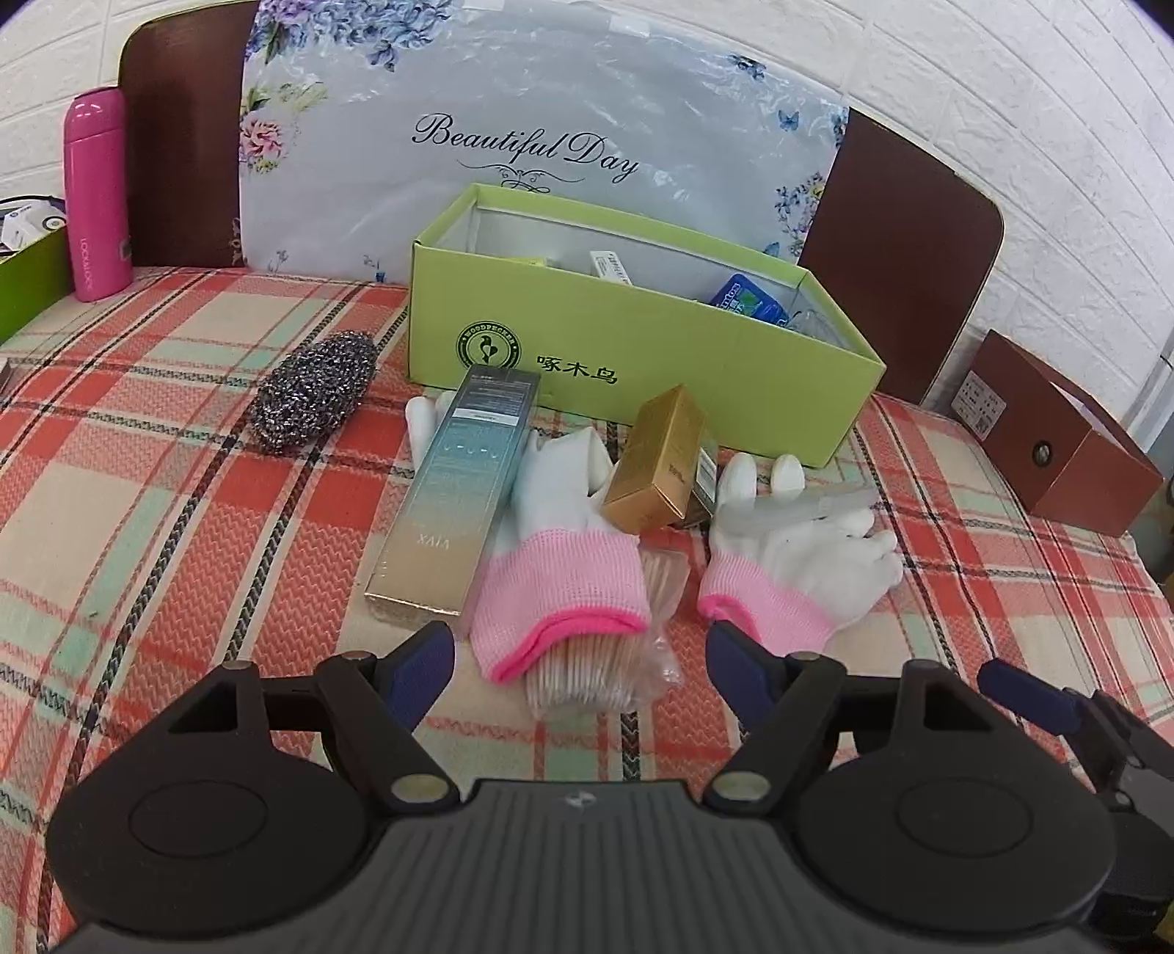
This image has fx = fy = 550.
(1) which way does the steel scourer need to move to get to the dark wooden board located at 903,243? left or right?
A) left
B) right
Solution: B)
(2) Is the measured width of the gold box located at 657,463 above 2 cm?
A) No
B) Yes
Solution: B)
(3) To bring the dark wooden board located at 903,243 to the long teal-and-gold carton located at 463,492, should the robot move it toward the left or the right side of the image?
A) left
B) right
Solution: A)
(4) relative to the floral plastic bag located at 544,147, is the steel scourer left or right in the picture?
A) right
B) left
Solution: B)
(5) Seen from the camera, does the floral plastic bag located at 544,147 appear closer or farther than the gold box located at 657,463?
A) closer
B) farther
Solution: B)
